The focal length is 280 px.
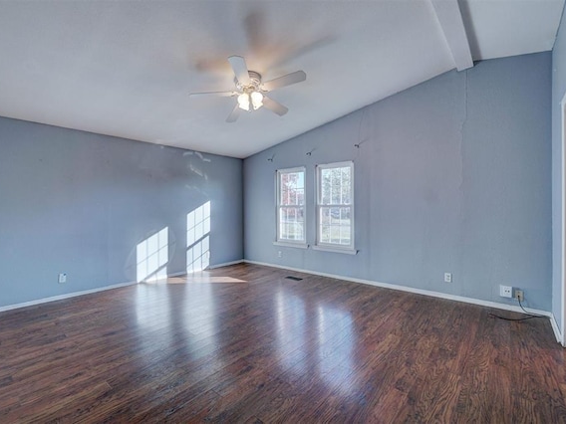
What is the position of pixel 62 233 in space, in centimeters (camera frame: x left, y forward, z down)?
(318, 392, 31)

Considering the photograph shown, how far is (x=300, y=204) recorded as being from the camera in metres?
5.65

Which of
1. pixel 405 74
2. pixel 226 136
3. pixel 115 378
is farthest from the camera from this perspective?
pixel 226 136

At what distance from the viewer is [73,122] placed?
3822 mm

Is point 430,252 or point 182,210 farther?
point 182,210

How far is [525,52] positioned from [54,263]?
6.63m

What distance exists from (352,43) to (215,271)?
4550 millimetres

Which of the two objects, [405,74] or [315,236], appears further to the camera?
[315,236]

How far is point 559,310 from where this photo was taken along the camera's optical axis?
2.88 m

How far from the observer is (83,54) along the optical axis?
247cm

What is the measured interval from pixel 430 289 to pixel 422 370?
6.91ft

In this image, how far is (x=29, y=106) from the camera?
10.7 feet

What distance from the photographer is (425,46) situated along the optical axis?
3250mm

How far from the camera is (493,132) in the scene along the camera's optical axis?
3645 mm

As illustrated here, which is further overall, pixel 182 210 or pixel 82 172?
pixel 182 210

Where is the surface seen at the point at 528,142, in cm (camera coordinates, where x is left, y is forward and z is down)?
(-290, 346, -82)

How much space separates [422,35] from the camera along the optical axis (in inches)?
119

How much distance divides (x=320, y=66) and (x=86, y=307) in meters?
4.23

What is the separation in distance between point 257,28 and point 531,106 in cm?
331

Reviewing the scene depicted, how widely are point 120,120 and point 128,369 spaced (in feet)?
10.7

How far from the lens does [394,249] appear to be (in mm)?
4430

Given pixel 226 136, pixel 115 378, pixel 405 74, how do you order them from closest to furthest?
pixel 115 378 → pixel 405 74 → pixel 226 136

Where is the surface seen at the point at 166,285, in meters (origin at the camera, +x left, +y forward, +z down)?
(1.97, 4.67, 1.23)
